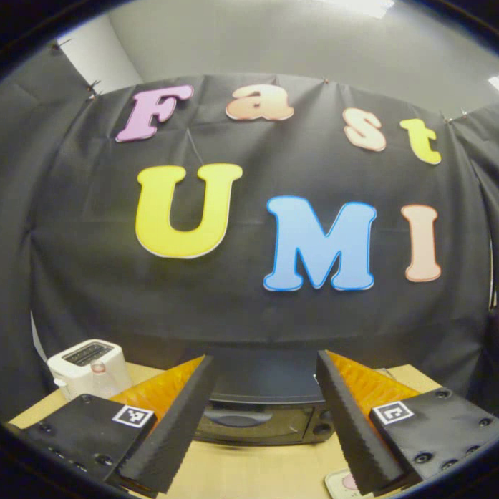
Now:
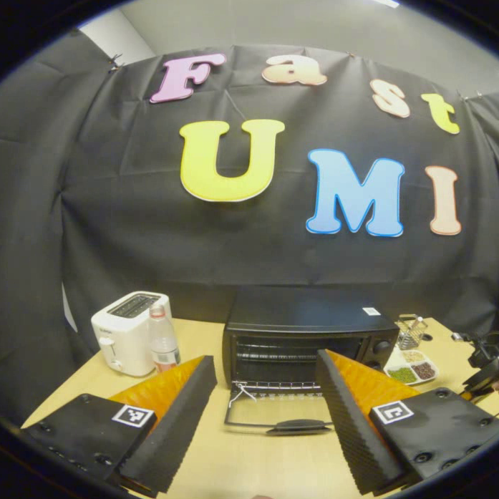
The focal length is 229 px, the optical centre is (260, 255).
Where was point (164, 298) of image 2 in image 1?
[117, 349]
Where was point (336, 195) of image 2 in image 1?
[297, 248]
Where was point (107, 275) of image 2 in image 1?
[72, 318]
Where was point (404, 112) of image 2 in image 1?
[379, 144]
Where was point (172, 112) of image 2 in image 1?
[136, 152]
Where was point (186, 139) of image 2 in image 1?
[143, 186]
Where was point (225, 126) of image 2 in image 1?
[182, 172]
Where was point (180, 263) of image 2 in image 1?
[137, 315]
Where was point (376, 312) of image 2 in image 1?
hidden
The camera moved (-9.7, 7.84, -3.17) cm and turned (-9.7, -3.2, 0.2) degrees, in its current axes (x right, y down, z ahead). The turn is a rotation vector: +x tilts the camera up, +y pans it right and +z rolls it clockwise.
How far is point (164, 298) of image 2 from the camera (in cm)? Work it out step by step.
In image 1: (117, 349)
Lens distortion: too large to triangulate
Depth: about 58.3 cm
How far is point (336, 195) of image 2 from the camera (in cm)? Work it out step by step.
In image 1: (297, 248)
Lens distortion: too large to triangulate
Depth: about 67.4 cm
